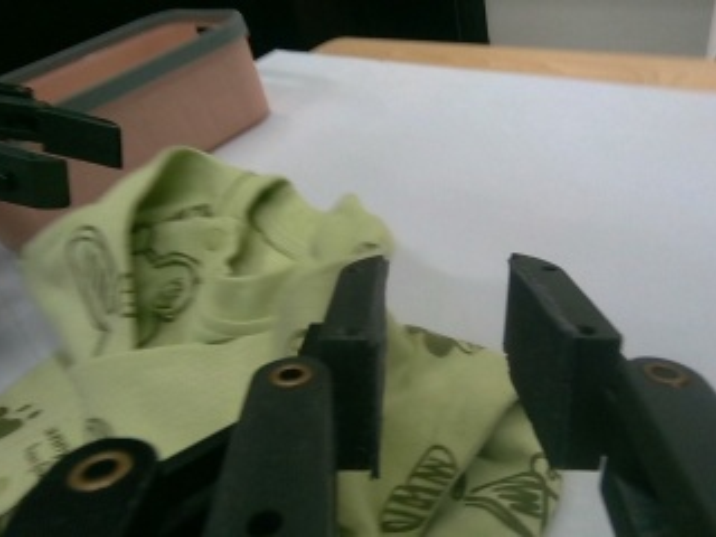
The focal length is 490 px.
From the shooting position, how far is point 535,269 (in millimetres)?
92

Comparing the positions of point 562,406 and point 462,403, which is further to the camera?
point 462,403

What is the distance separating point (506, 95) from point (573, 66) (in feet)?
0.358

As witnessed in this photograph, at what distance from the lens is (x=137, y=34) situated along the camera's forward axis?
20.98 inches

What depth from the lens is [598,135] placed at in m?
0.298

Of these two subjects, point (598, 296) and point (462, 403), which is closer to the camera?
point (462, 403)

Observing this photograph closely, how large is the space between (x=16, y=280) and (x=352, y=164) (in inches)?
9.97

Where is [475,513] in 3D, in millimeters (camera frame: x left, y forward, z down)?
(-37, 150, 77)

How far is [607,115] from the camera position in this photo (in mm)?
313

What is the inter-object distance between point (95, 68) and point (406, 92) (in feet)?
1.056

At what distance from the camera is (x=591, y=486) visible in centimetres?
15.3

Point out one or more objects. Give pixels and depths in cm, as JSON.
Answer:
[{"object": "pink bin", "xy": [153, 79], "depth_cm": 38.5}]

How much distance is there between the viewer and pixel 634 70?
390mm

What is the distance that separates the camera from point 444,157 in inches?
13.06

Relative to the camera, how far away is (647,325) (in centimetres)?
19.0

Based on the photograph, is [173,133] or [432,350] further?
[173,133]

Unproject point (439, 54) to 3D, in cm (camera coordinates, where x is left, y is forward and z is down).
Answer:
(-9.3, 54.0, -24.1)

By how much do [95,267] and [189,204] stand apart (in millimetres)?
50
